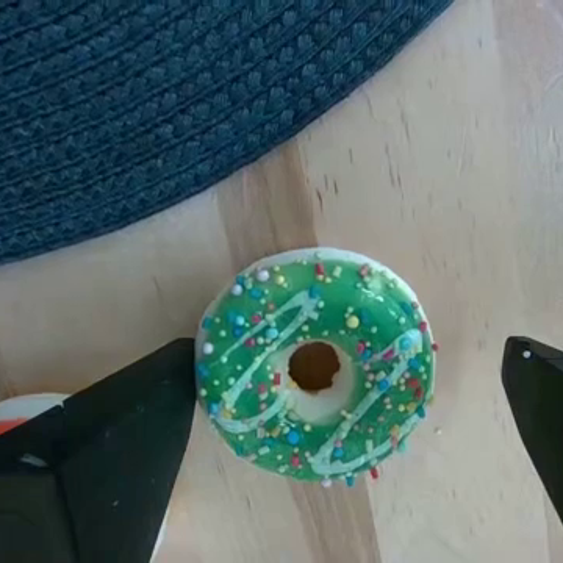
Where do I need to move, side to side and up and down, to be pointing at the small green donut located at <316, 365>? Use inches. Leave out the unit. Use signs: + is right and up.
[-0.4, 0.0]
